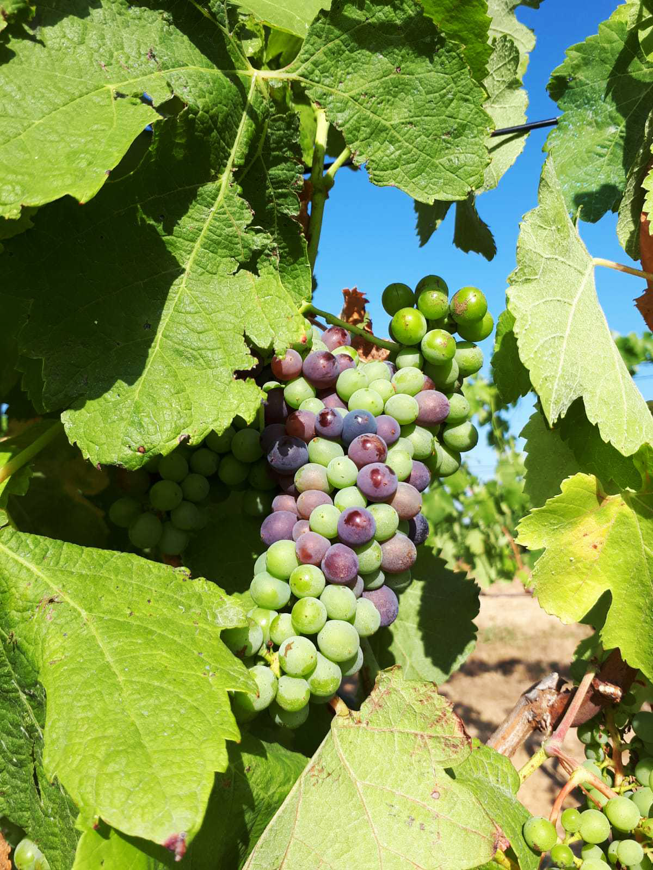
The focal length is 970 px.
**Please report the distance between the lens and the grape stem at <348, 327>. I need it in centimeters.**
It's about 30.8 cm away.

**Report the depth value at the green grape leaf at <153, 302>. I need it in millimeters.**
253 mm or so.

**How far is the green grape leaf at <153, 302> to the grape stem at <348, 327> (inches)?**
Roughly 3.0 in in a straight line.

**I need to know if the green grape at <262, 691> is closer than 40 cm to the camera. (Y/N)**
Y

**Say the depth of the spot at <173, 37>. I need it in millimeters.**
It's roughly 252 mm from the lens.

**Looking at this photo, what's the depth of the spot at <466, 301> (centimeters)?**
Looks like 29.0 cm.

